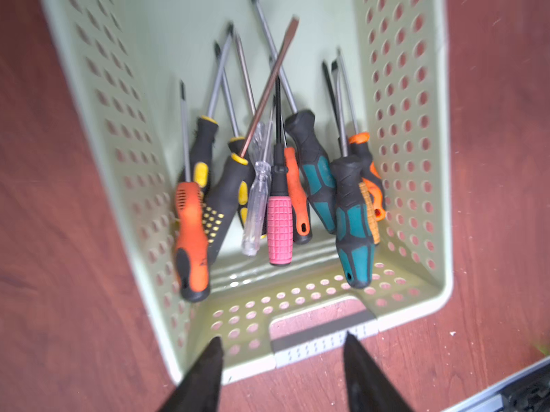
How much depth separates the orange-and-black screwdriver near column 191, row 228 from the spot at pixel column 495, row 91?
6.1 cm
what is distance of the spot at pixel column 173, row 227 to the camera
20.0 cm
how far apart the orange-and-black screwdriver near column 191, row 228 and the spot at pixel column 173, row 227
3.1 cm
